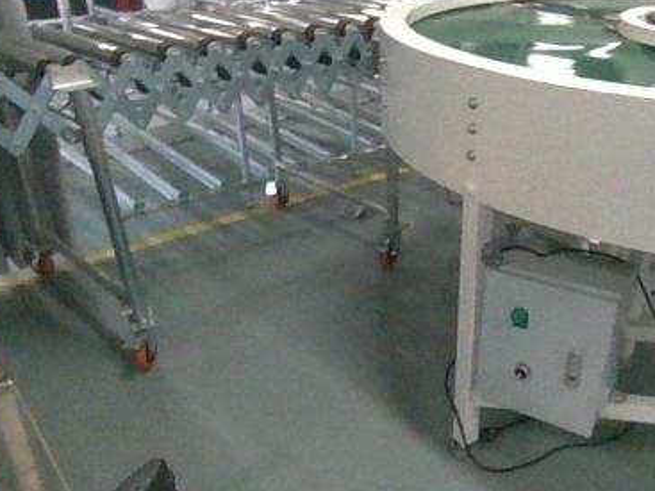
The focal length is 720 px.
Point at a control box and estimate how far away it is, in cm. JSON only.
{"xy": [550, 347], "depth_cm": 136.6}
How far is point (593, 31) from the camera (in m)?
1.71
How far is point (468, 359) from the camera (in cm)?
147.1
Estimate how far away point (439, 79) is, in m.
1.27
